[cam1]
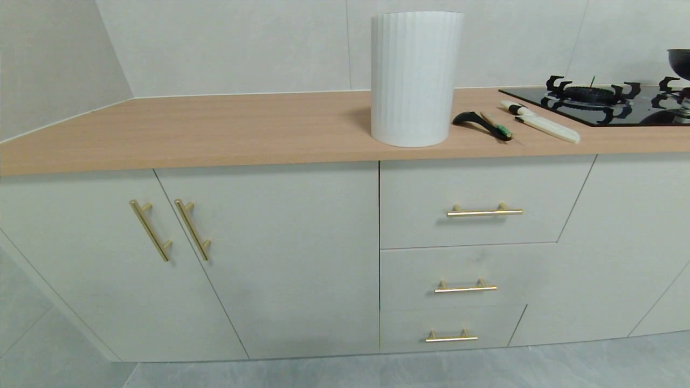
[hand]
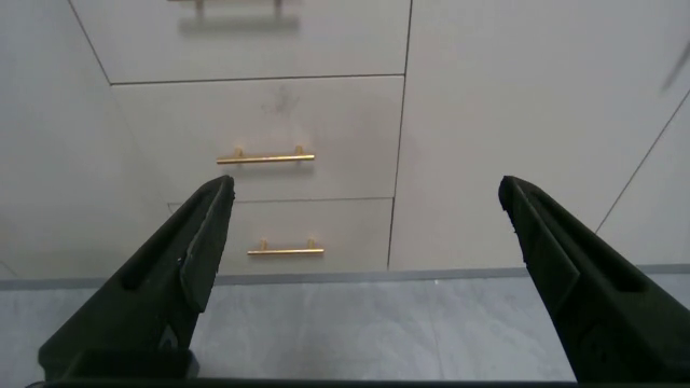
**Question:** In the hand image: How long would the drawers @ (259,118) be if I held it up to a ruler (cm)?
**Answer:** approx. 40.8 centimeters

